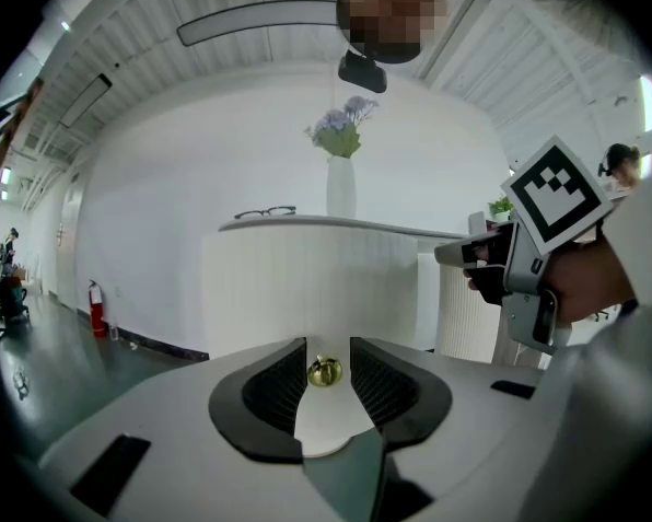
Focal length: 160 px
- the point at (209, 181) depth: 34.8 inches
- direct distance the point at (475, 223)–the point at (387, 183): 29.9 inches
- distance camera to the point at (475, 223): 37.5 inches
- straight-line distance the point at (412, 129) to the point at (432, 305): 49.7 inches
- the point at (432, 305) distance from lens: 36.9 inches
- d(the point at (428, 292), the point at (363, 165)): 35.3 inches
